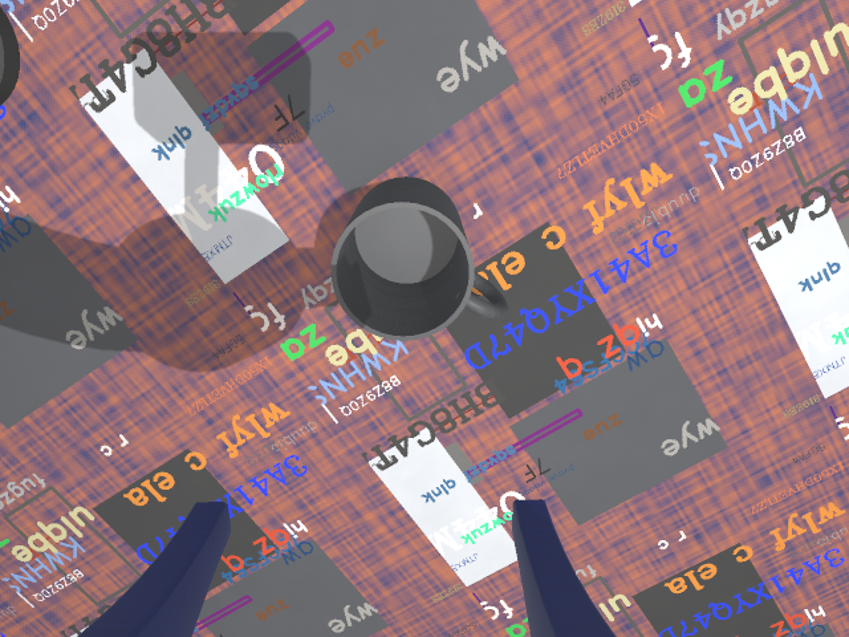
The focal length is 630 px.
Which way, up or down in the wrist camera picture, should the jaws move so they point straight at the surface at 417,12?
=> Up
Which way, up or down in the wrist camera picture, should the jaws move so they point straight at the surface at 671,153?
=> Up
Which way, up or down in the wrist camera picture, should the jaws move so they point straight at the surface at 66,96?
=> Up
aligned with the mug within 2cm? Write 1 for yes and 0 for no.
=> 0
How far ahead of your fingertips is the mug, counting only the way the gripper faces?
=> Approximately 34.1cm
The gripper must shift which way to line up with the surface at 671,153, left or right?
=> Right
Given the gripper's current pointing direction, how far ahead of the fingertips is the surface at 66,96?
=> Approximately 34.2cm
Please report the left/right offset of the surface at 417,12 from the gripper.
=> 0.7cm right
